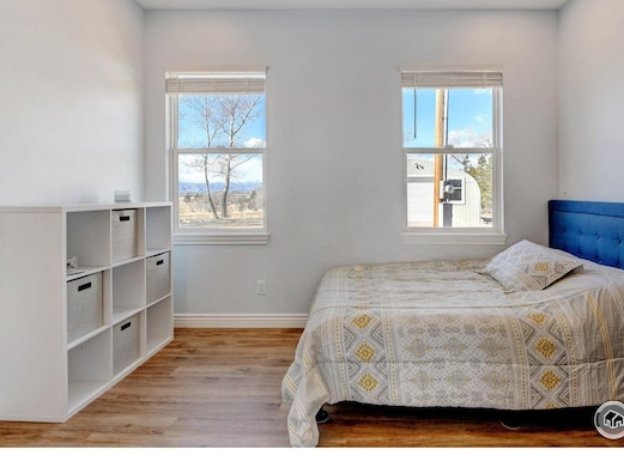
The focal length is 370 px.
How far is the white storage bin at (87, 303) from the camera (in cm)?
204.7
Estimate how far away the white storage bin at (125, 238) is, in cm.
240.3
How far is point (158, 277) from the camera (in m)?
2.764
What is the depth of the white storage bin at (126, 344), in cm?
240.8
